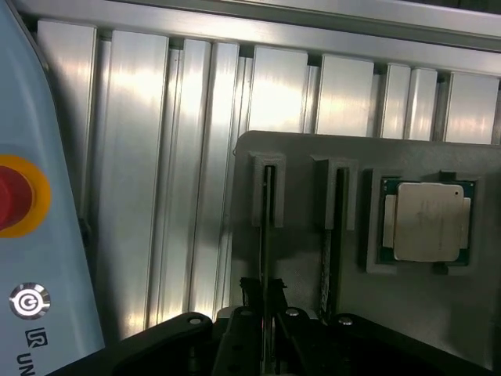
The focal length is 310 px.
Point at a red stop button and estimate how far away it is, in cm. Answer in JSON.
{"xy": [16, 195], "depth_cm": 12.6}
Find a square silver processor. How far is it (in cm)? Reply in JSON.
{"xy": [428, 211], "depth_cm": 16.5}
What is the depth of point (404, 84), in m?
0.18
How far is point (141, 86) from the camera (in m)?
0.17
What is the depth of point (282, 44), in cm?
17.6
